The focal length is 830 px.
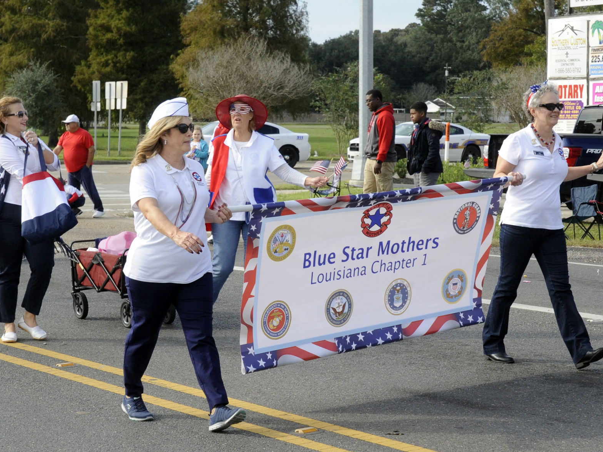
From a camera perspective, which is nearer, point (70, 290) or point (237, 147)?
point (237, 147)

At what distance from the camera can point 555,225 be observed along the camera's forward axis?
5.59 m

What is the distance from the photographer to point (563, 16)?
64.7ft

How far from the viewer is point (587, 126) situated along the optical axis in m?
15.6

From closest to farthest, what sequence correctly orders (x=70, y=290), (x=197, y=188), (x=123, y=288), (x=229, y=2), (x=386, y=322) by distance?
(x=197, y=188)
(x=386, y=322)
(x=123, y=288)
(x=70, y=290)
(x=229, y=2)

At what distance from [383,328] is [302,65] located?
45034mm

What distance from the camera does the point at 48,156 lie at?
685cm

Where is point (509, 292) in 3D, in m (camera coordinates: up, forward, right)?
(-0.46, 5.74, 1.45)

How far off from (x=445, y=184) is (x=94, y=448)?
272cm

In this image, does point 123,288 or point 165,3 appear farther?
point 165,3

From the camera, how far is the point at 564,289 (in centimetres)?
560

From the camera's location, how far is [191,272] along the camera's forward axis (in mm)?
4424

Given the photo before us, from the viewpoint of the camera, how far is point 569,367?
18.9ft

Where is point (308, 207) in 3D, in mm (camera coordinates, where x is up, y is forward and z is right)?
(107, 4847, 43)

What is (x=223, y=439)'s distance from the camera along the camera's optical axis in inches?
173

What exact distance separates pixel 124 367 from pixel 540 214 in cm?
290

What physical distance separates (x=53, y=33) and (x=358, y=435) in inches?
2168

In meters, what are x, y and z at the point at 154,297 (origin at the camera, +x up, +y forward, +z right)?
(-0.39, 4.45, -0.79)

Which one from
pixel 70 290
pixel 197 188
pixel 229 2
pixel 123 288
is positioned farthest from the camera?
pixel 229 2

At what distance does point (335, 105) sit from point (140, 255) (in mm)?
34722

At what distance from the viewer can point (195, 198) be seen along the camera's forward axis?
4.45 metres

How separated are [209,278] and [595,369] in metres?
2.88

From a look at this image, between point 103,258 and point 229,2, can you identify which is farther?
point 229,2
